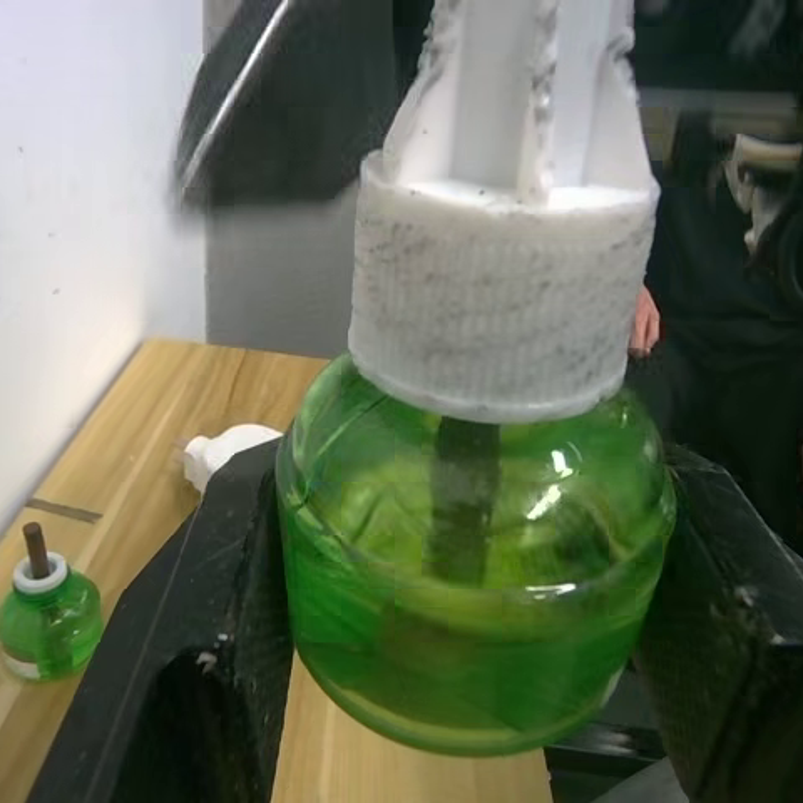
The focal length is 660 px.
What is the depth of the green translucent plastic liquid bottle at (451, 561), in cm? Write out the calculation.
True size: about 3.8 cm
Opposite edges: (285, 541), (653, 587)
Size in the image = sqrt((653 - 285)^2 + (587 - 541)^2) = 371 px
Depth = focal length * true size / size in the image = 660 * 3.8 / 371 = 6.8 cm
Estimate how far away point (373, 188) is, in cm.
5.8
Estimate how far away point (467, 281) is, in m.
0.054
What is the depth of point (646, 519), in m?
0.066
